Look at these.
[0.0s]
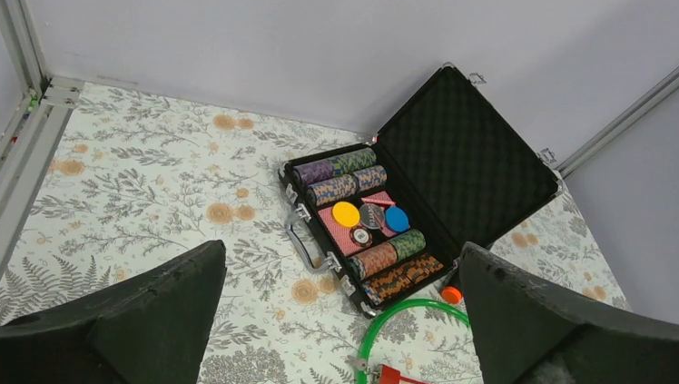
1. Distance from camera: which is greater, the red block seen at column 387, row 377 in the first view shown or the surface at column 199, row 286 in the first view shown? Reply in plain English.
The red block seen at column 387, row 377 in the first view shown.
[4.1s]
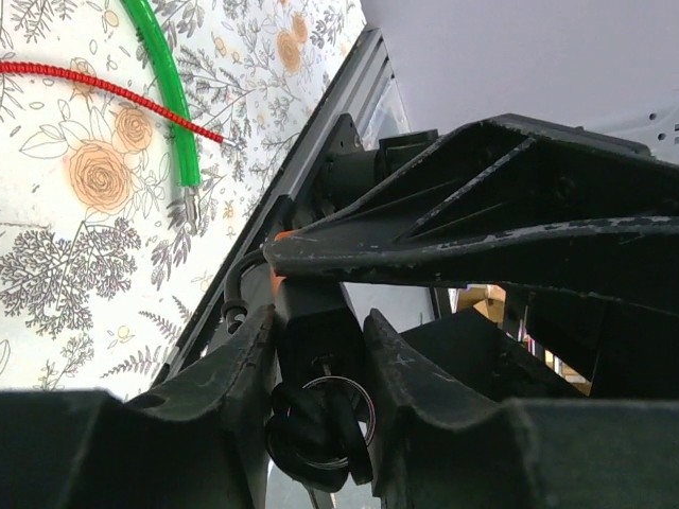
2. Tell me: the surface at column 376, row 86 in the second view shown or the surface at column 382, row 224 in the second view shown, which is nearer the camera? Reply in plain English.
Closer: the surface at column 382, row 224 in the second view shown
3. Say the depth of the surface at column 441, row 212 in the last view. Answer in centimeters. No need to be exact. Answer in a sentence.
The camera is 12 cm from the surface at column 441, row 212 in the last view.
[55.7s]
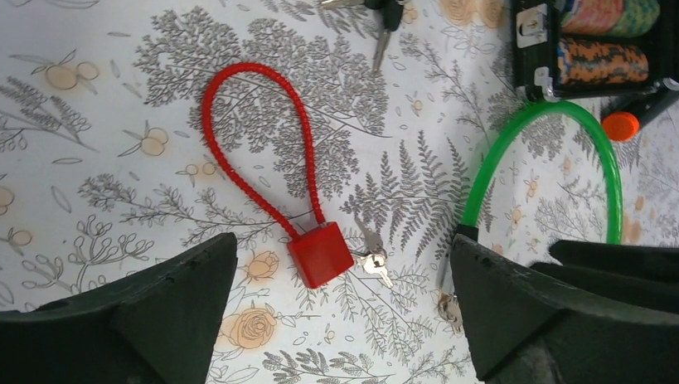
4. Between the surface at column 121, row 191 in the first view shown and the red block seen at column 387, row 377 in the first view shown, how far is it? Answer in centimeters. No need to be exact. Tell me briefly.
About 47 cm, straight-line.
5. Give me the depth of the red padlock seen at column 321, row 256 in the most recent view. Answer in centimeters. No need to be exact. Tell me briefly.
Around 22 cm.
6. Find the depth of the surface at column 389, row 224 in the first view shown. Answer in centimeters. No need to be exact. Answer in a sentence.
The surface at column 389, row 224 in the first view shown sits about 69 cm away.
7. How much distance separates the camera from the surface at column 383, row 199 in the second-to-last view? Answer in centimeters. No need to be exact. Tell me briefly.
Around 14 cm.
